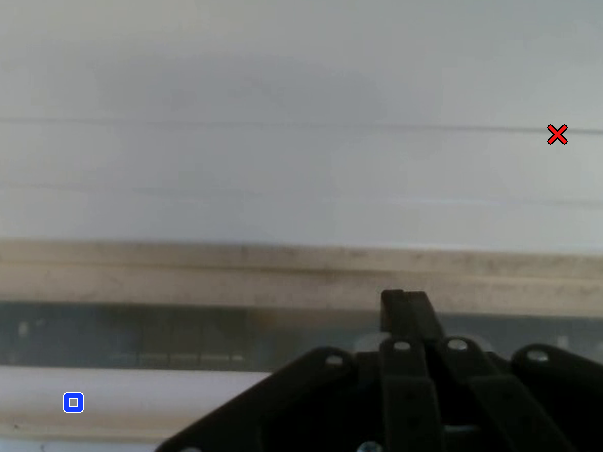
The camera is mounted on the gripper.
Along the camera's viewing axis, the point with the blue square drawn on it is 20.6 centimeters out.
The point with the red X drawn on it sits 25.0 centimeters from the camera.
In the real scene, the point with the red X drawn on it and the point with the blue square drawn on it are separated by 20.5 centimeters, point to point.
